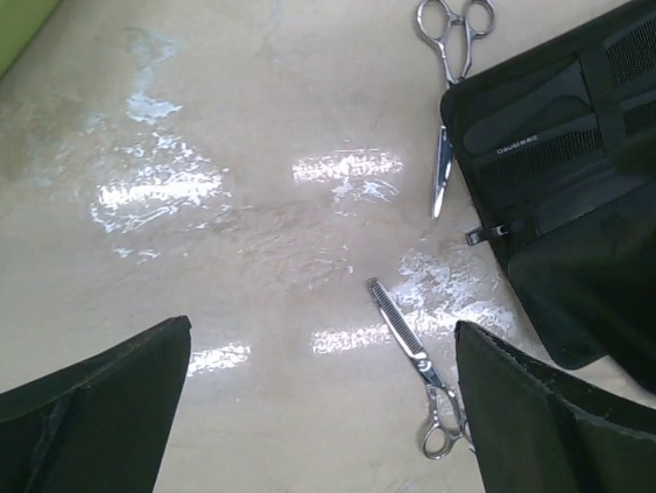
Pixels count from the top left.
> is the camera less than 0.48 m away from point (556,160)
Yep.
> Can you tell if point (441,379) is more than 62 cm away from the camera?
Nope.
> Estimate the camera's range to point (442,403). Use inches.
13.1 in.
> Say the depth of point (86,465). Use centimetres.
8.9 cm.
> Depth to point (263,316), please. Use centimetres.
31.7 cm.
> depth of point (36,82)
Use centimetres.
29.1 cm.
